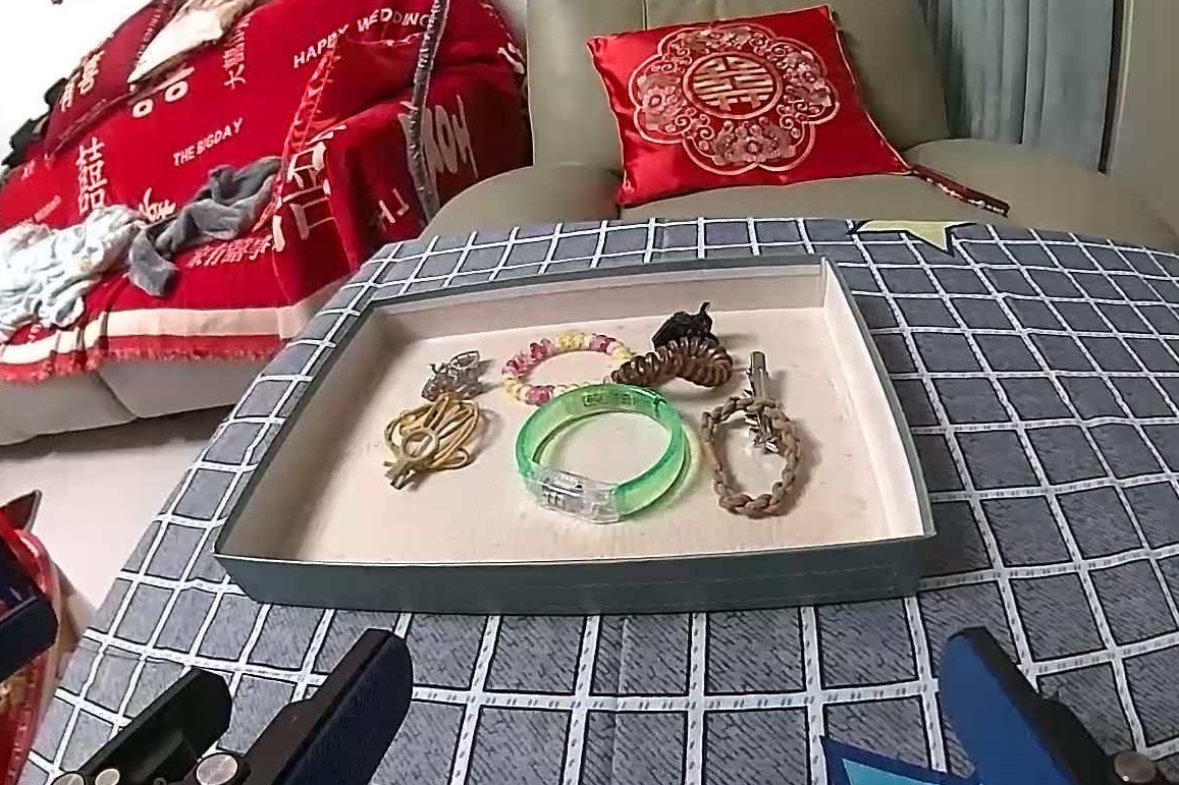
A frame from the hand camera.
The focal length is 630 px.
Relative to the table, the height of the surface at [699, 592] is 0.015 m.
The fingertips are 0.080 m off the table.
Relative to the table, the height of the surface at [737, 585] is 0.018 m.
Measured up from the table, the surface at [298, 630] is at 0.000 m.
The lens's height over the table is 0.195 m.
